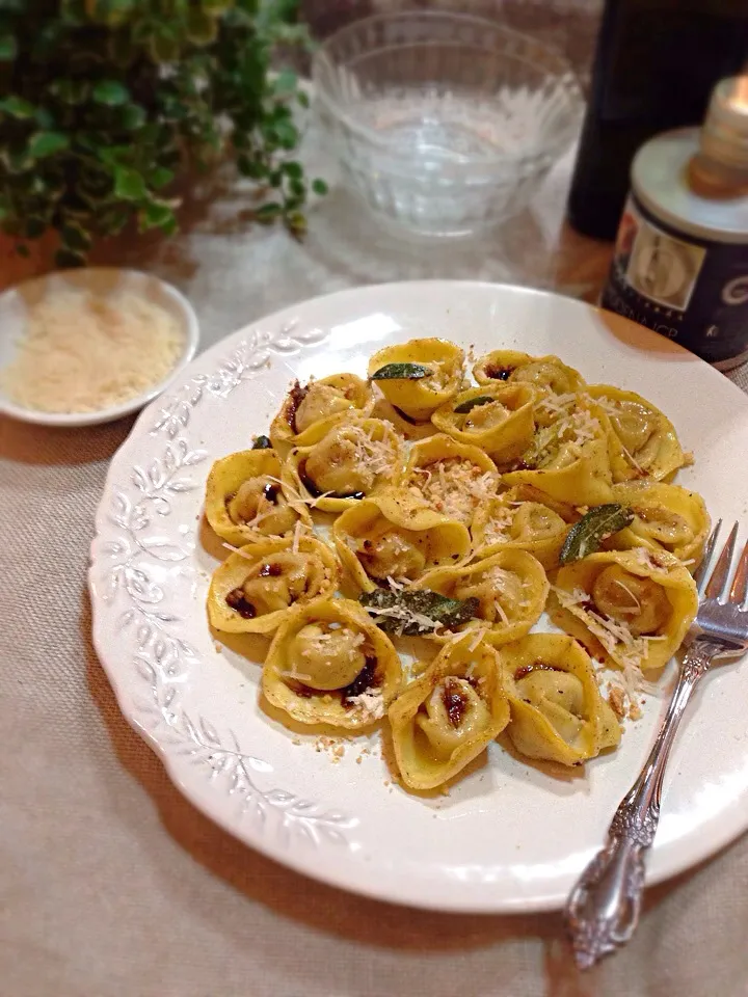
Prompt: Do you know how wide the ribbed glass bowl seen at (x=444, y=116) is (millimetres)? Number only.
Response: 138

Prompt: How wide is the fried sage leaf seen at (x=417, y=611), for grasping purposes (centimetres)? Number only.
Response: 1.7

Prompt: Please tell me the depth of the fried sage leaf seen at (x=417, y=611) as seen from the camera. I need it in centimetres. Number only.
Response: 42.7

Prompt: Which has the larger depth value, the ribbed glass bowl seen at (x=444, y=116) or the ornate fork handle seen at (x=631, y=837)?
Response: ribbed glass bowl

